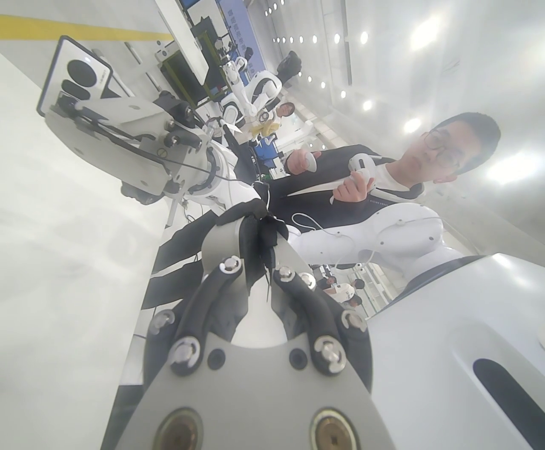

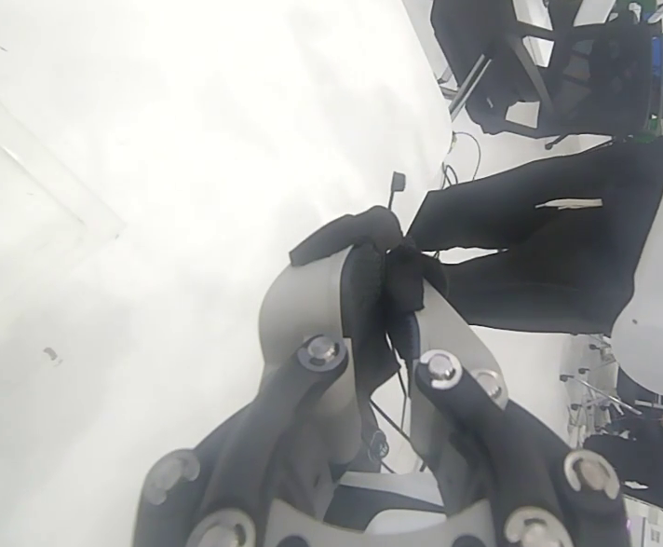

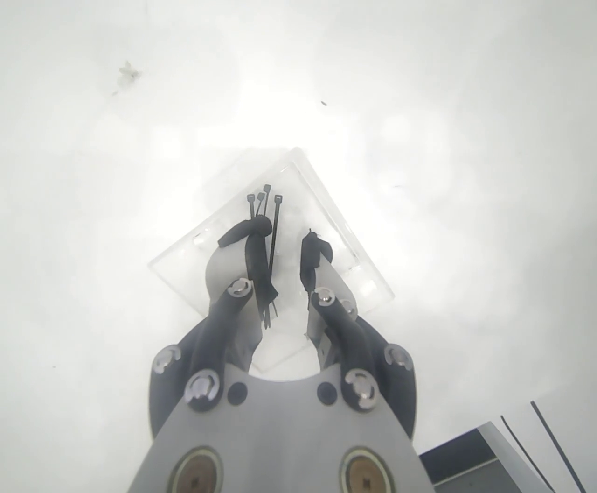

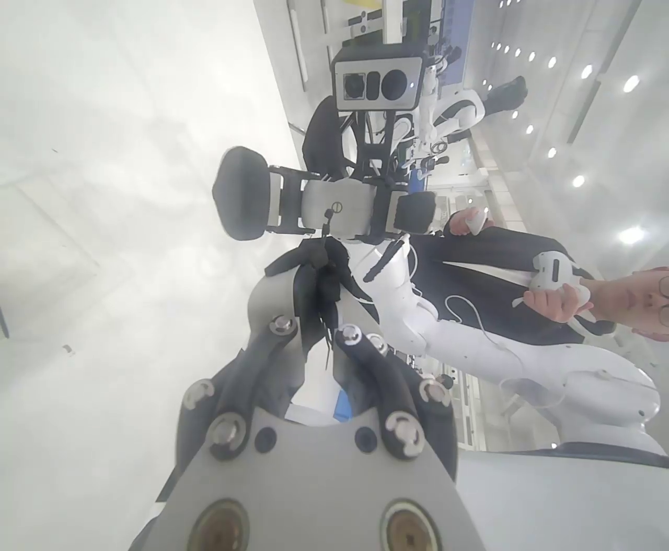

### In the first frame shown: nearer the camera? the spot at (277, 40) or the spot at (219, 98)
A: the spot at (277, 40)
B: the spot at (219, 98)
B

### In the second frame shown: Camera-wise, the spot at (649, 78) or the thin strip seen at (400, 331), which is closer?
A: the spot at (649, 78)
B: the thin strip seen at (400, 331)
B

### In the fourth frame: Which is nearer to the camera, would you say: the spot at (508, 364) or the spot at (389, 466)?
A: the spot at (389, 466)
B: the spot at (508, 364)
A

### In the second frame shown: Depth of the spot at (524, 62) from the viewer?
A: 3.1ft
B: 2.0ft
A

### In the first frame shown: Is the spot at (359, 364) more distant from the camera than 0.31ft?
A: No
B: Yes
A

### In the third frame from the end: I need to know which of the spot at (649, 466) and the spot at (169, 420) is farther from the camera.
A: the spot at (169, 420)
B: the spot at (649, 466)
B

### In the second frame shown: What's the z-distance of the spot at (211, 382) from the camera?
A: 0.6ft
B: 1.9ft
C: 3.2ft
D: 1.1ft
D

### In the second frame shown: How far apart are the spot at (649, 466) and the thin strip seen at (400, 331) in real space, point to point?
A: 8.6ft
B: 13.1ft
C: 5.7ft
B

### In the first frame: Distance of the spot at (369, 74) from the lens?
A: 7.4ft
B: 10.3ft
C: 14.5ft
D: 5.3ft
C

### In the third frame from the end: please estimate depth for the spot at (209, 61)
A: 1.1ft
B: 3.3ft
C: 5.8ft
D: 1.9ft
A

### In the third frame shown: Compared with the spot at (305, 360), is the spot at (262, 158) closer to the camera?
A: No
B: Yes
B

